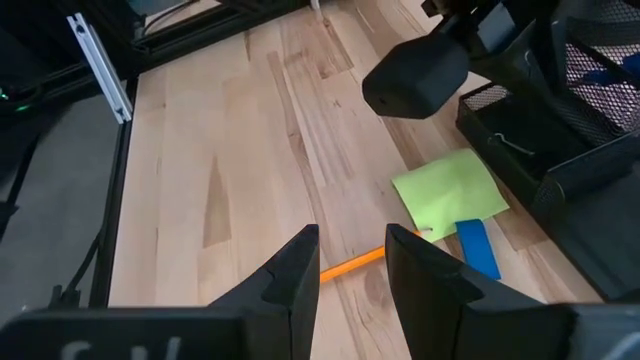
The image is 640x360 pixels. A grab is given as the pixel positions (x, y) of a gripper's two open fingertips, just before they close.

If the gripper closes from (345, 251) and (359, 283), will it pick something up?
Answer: Yes

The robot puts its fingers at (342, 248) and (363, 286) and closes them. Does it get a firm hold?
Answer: Yes

